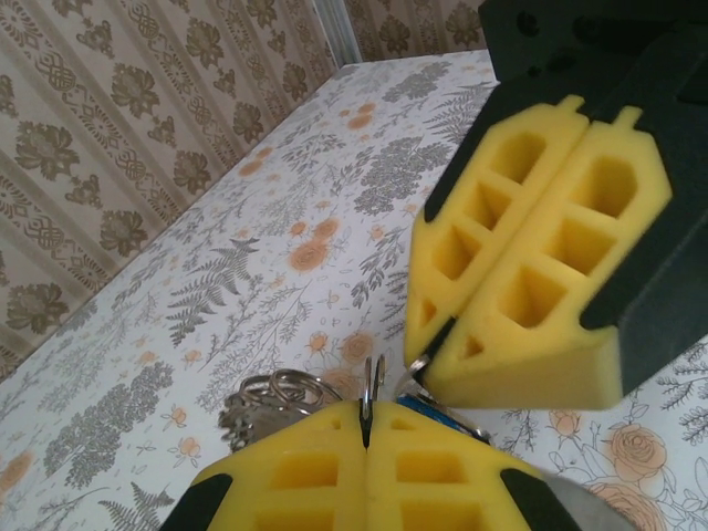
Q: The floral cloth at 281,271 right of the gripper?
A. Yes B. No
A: B. No
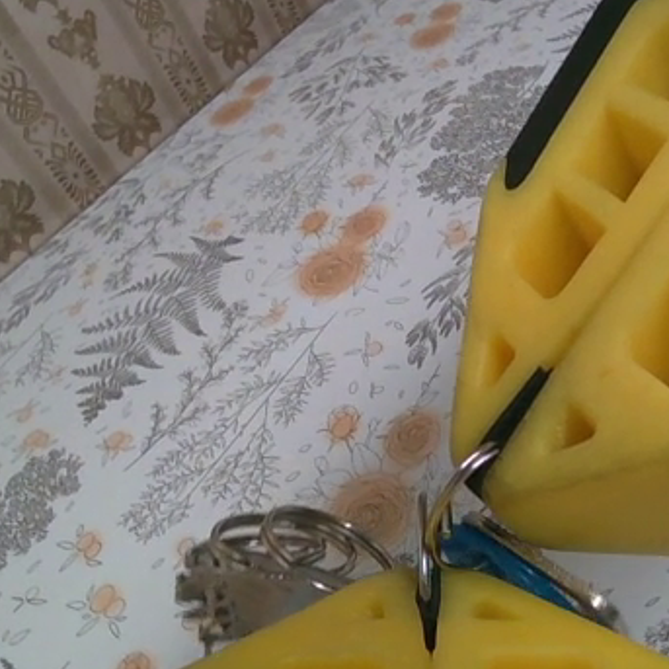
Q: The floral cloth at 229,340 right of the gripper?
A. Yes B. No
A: B. No
